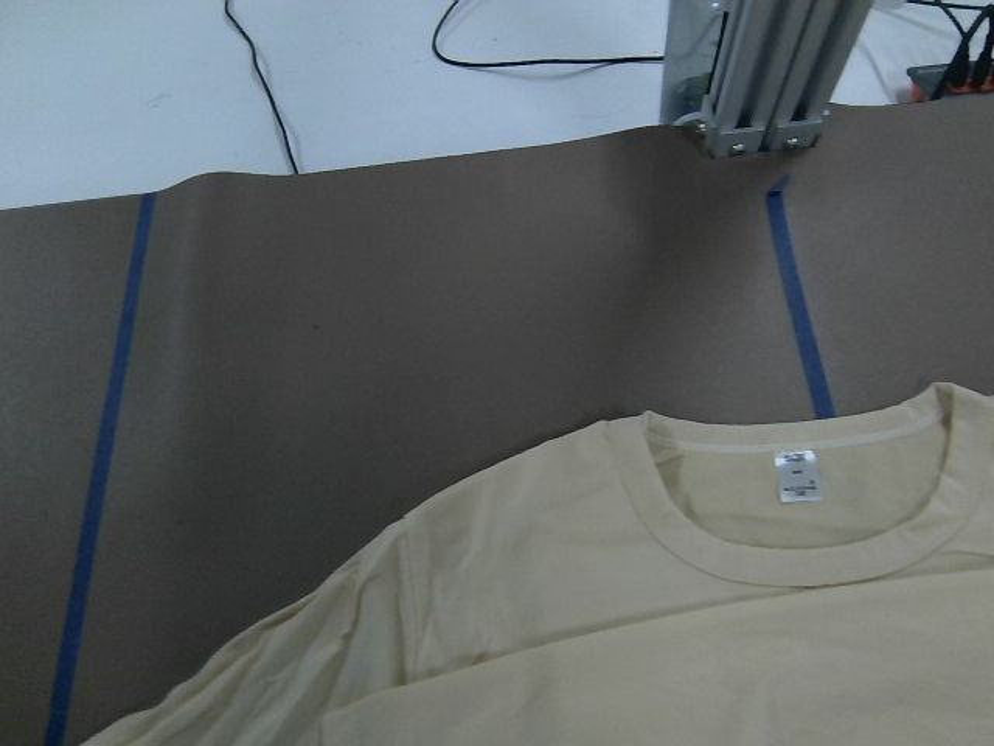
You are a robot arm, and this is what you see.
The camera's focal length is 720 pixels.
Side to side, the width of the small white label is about 0.020 m.
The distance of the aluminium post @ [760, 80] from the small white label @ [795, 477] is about 0.214 m.
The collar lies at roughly 0.350 m from the camera.
